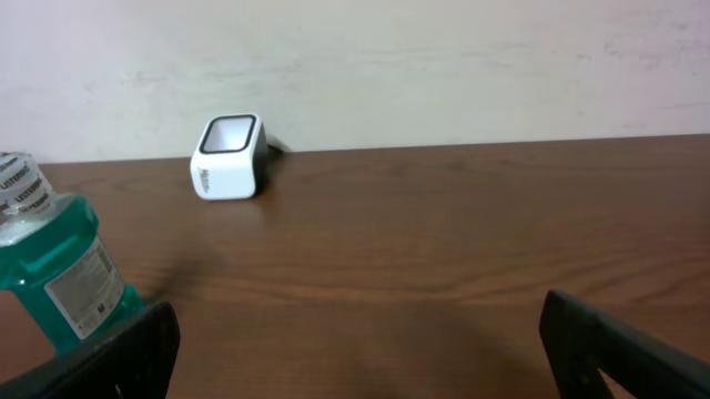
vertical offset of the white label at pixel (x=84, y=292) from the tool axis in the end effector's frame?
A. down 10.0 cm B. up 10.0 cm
A
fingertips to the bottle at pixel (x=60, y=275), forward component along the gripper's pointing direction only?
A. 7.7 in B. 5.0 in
B
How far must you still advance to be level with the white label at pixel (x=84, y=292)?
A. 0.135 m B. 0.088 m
A
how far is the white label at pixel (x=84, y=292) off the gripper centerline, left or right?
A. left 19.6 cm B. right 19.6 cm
A
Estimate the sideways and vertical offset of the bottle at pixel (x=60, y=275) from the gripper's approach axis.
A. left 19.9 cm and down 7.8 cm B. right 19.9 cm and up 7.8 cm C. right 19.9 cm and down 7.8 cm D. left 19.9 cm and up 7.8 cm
A
